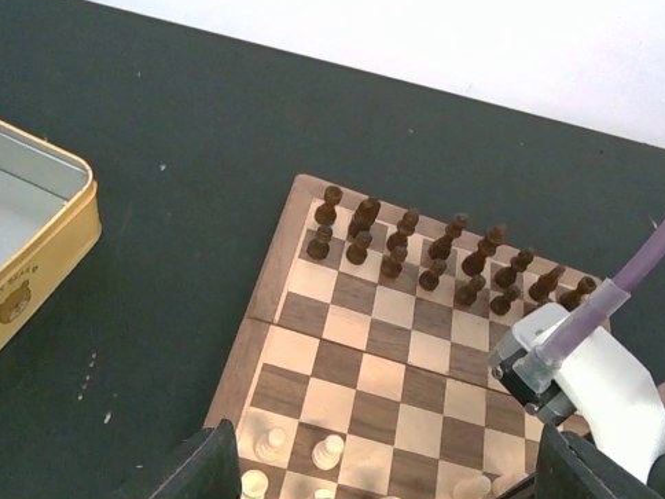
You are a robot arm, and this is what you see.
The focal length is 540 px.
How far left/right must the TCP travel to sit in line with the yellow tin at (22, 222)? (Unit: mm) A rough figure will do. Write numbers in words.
left by two hundred forty-six millimetres

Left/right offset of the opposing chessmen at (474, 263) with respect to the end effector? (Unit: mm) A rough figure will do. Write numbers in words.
right by sixty-four millimetres

